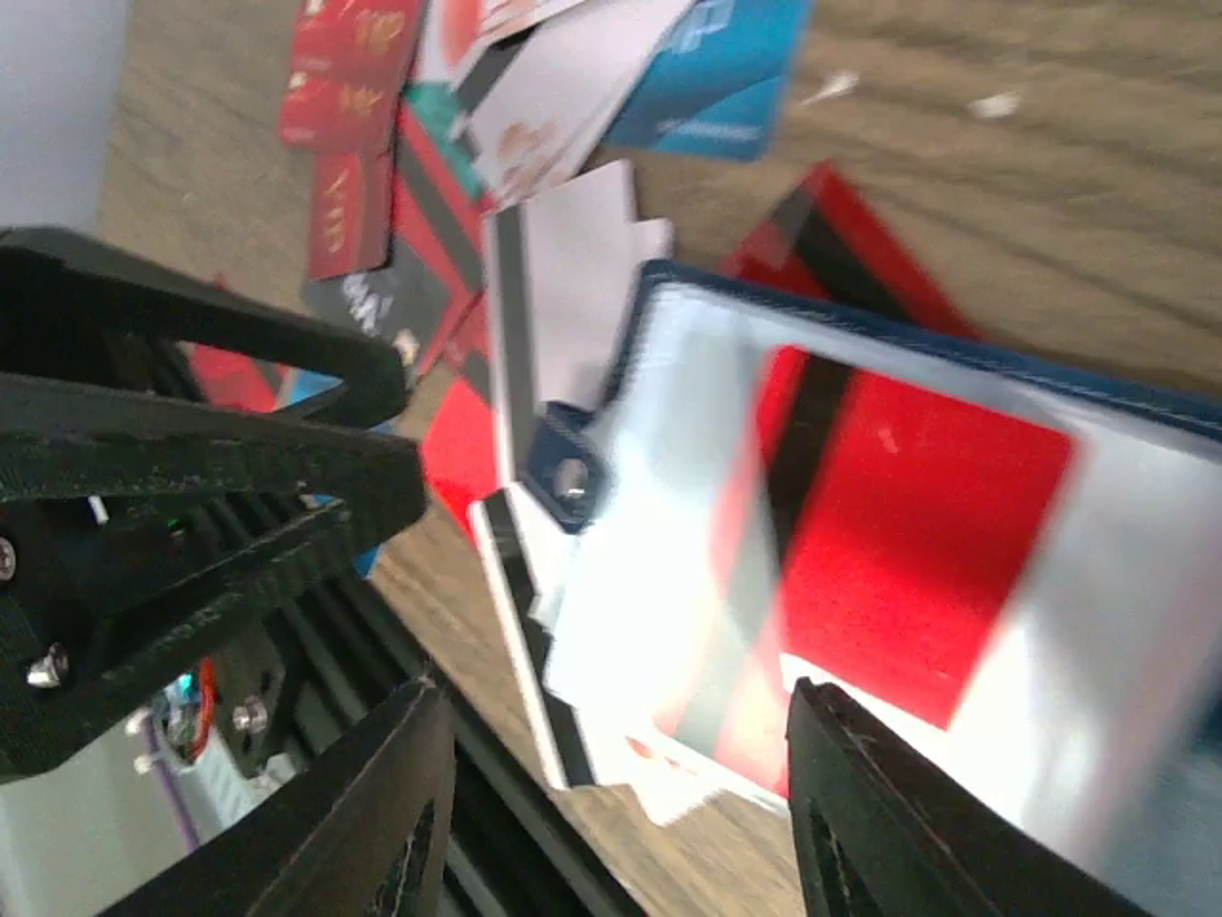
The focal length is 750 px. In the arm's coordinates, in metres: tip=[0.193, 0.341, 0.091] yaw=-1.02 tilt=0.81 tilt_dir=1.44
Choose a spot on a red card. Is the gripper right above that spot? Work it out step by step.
Red card: pixel (350, 211)
Where the gripper would land: (817, 649)
Error right in the picture ≈ -0.185 m
Error up in the picture ≈ 0.130 m
Picture right, in the arm's axes = (cos(yaw), sin(yaw)) = (cos(-1.02), sin(-1.02)) = (0.523, -0.852)
Picture up, in the arm's axes = (-sin(yaw), cos(yaw)) = (0.852, 0.523)
Move = error right · picture right + error up · picture up = -0.185 · (0.523, -0.852) + 0.130 · (0.852, 0.523) = (0.014, 0.226) m
Target = tip + move = (0.193, 0.341) + (0.014, 0.226) = (0.207, 0.567) m
Distance to move = √(0.014² + 0.226²) = 0.226 m
Lined up (within 0.02 m)? 0.226 ≥ 0.02, so no
